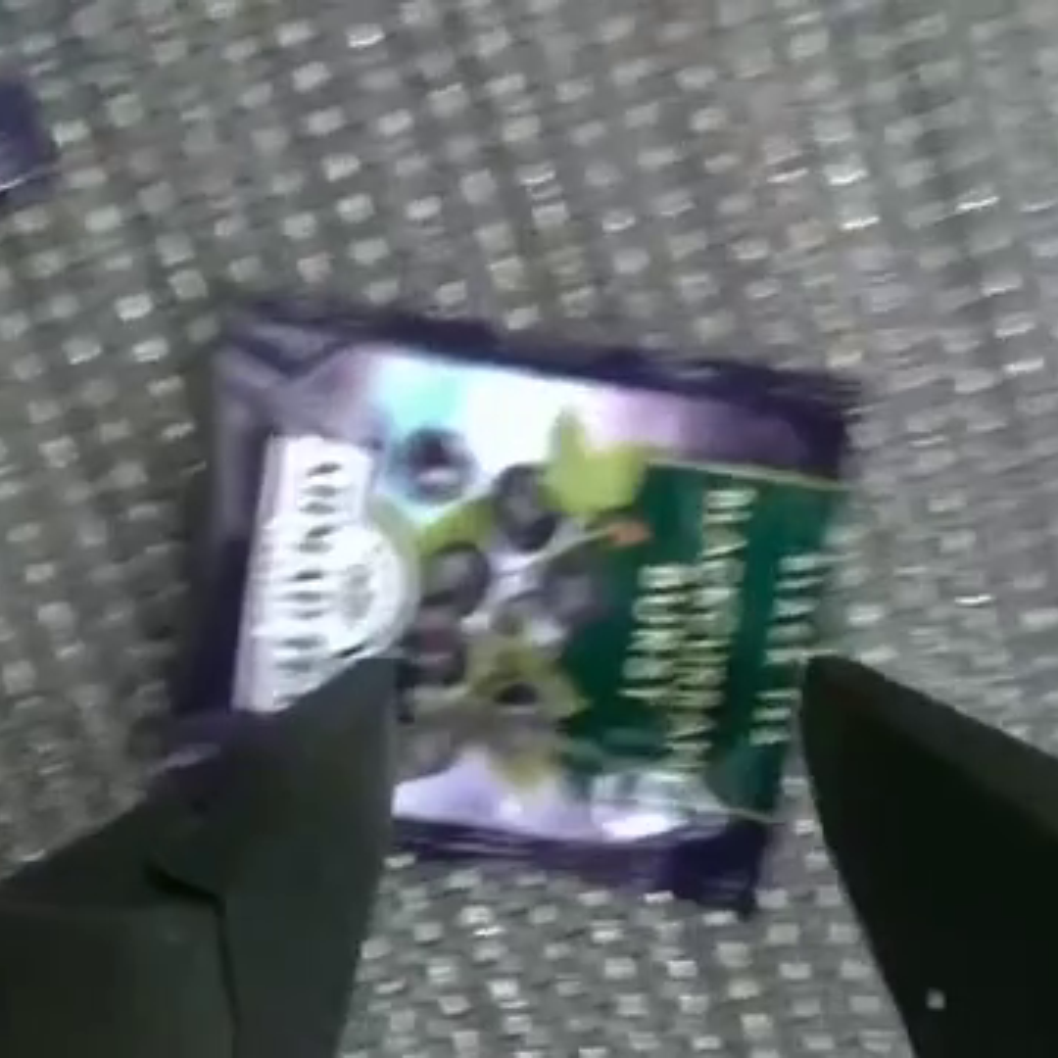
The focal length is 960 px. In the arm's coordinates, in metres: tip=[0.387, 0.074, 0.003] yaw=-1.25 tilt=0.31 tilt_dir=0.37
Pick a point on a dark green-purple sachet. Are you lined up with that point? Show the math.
Dark green-purple sachet: at (539, 601)
Going straight down, the gripper lands at: (611, 673)
Gap right in the picture: about -0.009 m
Gap up in the picture: about 0.009 m
Picture right, in the arm's axes = (cos(yaw), sin(yaw)) = (cos(-1.25), sin(-1.25)) = (0.315, -0.949)
Picture up, in the arm's axes = (-sin(yaw), cos(yaw)) = (0.949, 0.315)
Move = gap right * picture right + gap up * picture up = -0.009 * (0.315, -0.949) + 0.009 * (0.949, 0.315) = (0.006, 0.011) m
Target = tip + move = (0.387, 0.074) + (0.006, 0.011) = (0.393, 0.085) m
Distance to move = sqrt(0.006^2 + 0.011^2) = 0.013 m
Lined up (within 0.02 m)? 0.013 < 0.02, so yes
